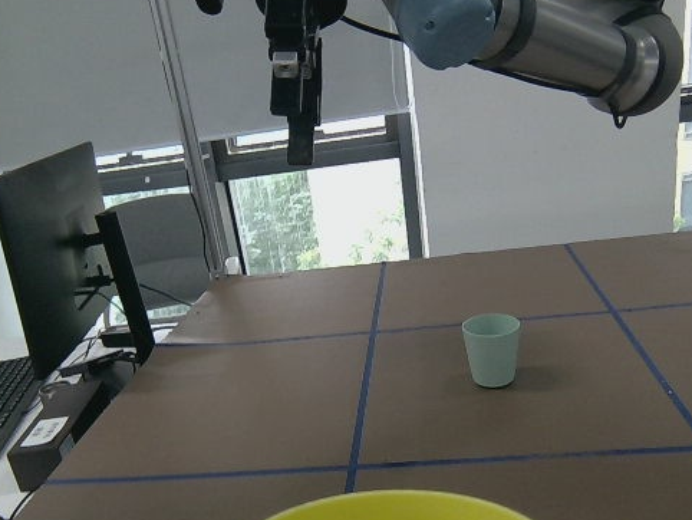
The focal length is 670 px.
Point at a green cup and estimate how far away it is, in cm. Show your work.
Location: (491, 333)
Opposite edges: (491, 313), (491, 387)
Span in the image = 387 - 313 = 74 px
Real span ≈ 10.5 cm
Distance from the camera = focal length * real span / span in the image = 670 * 10.5 / 74 = 95.1 cm
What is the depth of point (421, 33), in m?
0.578
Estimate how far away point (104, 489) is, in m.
0.815
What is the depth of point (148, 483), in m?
0.816
